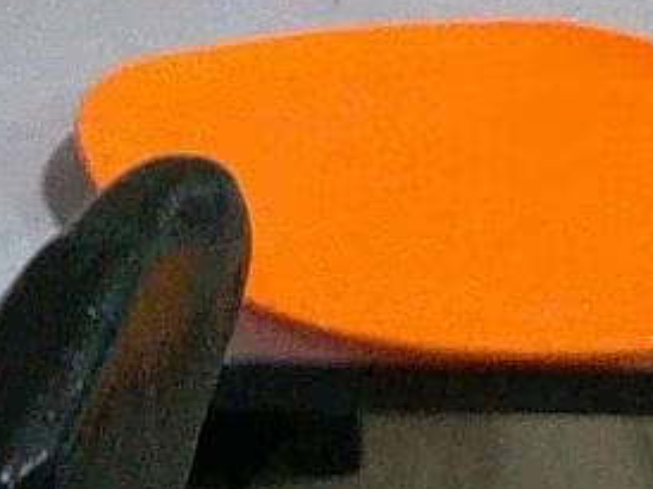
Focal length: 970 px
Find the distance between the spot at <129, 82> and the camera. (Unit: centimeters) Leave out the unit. 33
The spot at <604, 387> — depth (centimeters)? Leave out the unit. 22
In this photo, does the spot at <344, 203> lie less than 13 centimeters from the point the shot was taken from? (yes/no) No
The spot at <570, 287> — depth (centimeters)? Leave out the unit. 25
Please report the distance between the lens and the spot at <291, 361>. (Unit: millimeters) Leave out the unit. 230
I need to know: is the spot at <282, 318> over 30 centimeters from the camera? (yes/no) No
